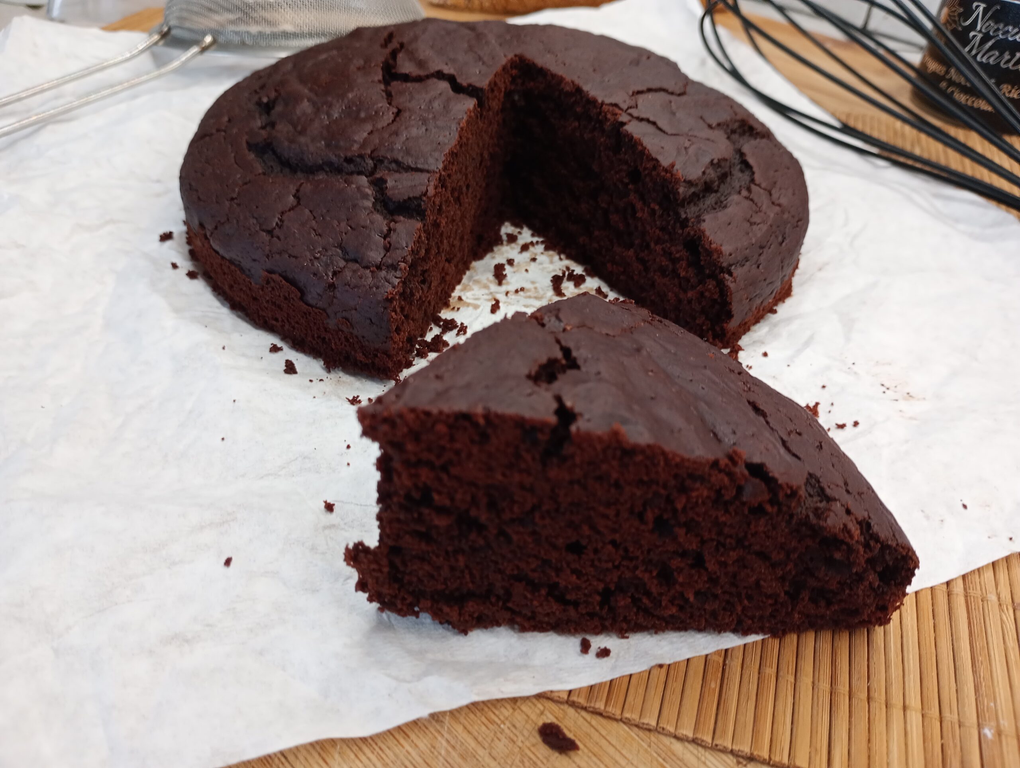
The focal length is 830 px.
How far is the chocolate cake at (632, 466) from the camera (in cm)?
18.5
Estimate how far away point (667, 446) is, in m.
0.157
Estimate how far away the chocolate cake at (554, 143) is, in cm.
29.4
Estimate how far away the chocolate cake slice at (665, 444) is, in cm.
18.5
